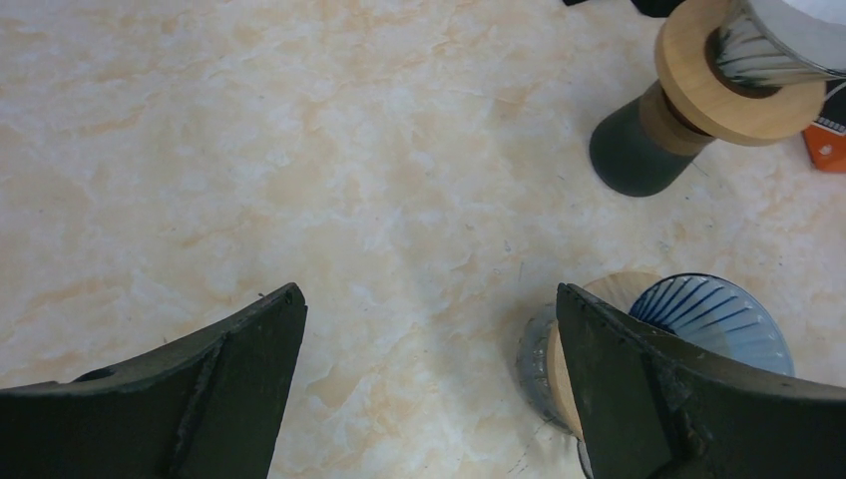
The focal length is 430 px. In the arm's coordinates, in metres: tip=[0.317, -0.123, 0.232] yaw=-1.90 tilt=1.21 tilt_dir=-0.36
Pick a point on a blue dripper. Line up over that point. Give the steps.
Blue dripper: pixel (713, 314)
Where the gripper would land: (406, 351)
Error right in the image ≈ 0.170 m
Error up in the image ≈ 0.010 m
Image right, in the arm's axes = (cos(yaw), sin(yaw)) = (cos(-1.90), sin(-1.90)) = (-0.323, -0.946)
Image up, in the arm's axes = (-sin(yaw), cos(yaw)) = (0.946, -0.323)
Move = error right × image right + error up × image up = 0.170 × (-0.323, -0.946) + 0.010 × (0.946, -0.323) = (-0.045, -0.164) m
New position = tip + move = (0.317, -0.123) + (-0.045, -0.164) = (0.272, -0.287) m
Length of the move = √((-0.045)² + (-0.164)²) = 0.170 m
Lined up before the move (within 0.02 m)? 0.170 ≥ 0.02, so no
